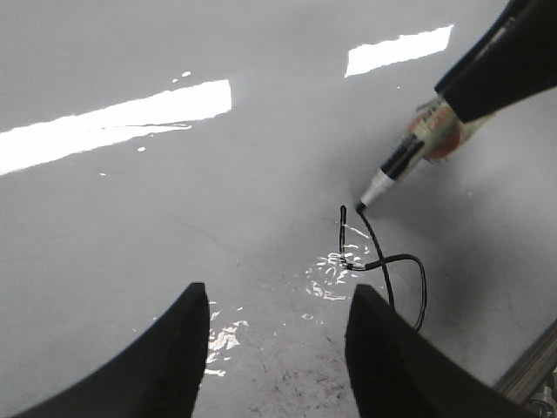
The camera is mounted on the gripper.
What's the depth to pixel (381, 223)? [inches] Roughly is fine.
Around 11 in.
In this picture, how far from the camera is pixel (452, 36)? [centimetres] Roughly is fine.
Around 40 cm.
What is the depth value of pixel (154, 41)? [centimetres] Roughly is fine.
Around 25 cm.
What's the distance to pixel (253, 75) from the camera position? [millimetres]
Around 275 mm.
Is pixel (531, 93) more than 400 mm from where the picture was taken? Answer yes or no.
No.
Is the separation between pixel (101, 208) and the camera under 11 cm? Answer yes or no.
No.
